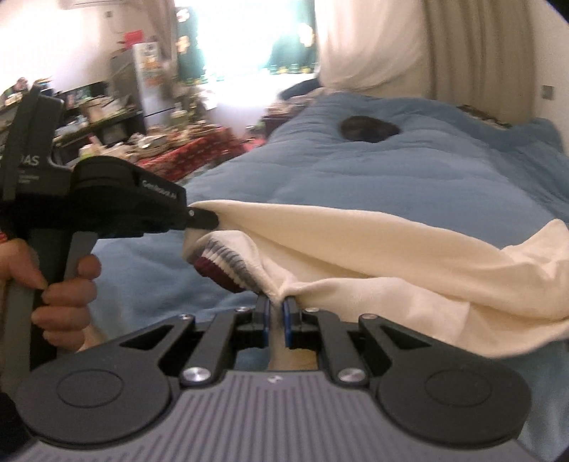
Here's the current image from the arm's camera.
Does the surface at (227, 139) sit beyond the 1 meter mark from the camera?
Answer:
Yes
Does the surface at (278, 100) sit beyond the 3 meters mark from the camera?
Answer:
No
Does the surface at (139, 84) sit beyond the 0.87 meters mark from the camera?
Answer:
Yes
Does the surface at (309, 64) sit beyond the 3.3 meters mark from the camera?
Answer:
No
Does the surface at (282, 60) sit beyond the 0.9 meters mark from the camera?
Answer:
Yes
